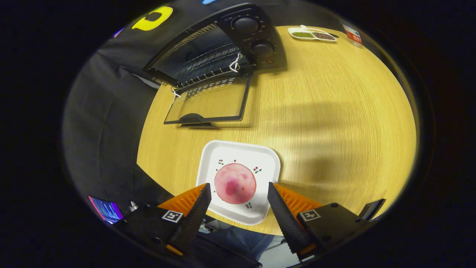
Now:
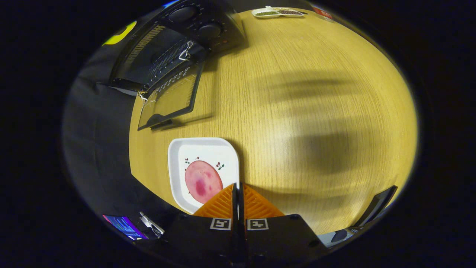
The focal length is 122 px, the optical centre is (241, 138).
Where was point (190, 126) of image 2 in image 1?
[225, 131]
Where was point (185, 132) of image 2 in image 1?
[218, 136]
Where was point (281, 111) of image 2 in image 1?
[308, 134]
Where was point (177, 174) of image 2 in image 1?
[205, 172]
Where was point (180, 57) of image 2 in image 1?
[230, 67]
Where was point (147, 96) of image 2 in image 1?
[180, 93]
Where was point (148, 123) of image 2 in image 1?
[181, 120]
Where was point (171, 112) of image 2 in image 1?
[215, 116]
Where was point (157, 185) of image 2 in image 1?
[169, 180]
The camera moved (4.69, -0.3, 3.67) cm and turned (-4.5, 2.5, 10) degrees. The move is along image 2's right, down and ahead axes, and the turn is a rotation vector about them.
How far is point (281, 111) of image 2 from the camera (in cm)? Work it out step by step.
Same point in image 1: (308, 134)
Lens distortion: too large to triangulate
Depth by eye ≈ 14.3 cm
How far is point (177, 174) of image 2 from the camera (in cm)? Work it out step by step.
Same point in image 1: (205, 172)
Lens distortion: too large to triangulate
Depth by eye ≈ 20.2 cm
